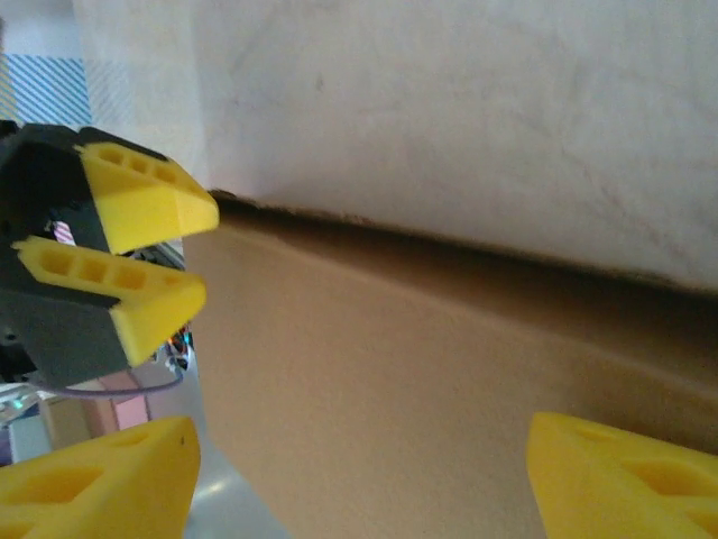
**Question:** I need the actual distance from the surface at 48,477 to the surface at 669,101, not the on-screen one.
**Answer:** 6 inches

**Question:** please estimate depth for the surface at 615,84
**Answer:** 5 inches

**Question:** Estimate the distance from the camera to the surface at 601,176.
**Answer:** 5 inches

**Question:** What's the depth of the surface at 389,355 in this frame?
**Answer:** 6 inches

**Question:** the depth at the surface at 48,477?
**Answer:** 3 inches

